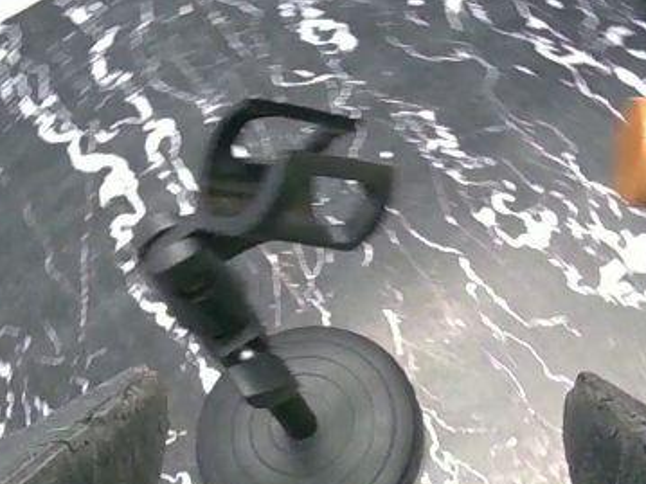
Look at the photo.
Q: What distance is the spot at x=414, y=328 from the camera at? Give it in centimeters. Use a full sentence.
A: The spot at x=414, y=328 lies at roughly 40.3 centimeters from the camera.
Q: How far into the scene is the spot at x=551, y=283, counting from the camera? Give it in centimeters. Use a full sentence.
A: Along the camera's viewing axis, the spot at x=551, y=283 is 40.0 centimeters out.
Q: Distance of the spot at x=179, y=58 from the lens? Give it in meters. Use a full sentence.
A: In camera coordinates, the spot at x=179, y=58 has a depth of 0.541 meters.
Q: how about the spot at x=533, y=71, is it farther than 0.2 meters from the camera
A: Yes
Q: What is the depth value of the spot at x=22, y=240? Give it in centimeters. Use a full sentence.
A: In camera coordinates, the spot at x=22, y=240 has a depth of 48.7 centimeters.
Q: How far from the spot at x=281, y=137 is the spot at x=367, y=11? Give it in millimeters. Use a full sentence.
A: The vector from the spot at x=367, y=11 to the spot at x=281, y=137 has a length of 113 millimeters.
